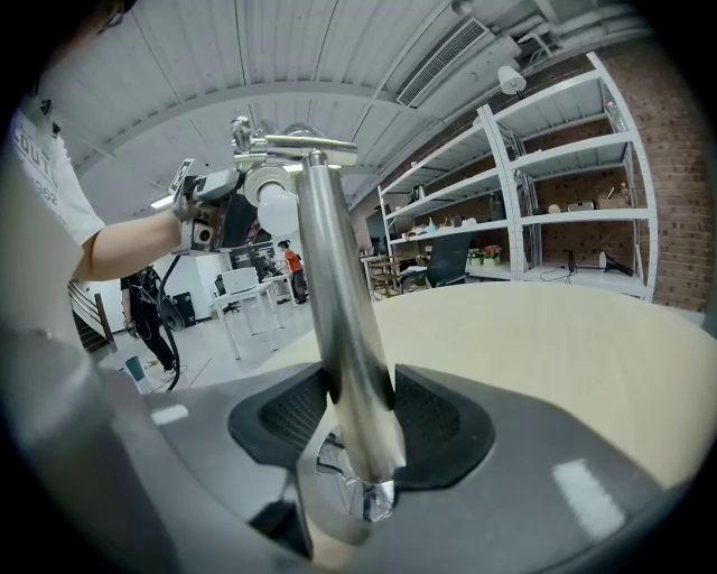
closer: pixel (x=444, y=318) or the upright stem located at (x=336, y=292) ... The upright stem located at (x=336, y=292)
pixel (x=462, y=164)/pixel (x=437, y=224) farther from lens ... Pixel (x=437, y=224)
depth at pixel (x=305, y=340) ... 401 mm
pixel (x=390, y=133) distance to camera ... 2225 mm
pixel (x=434, y=352) depth value ... 277 mm
pixel (x=255, y=252) depth estimate ... 4334 mm
the upright stem located at (x=336, y=292) to pixel (x=434, y=352) straight line ... 268 mm
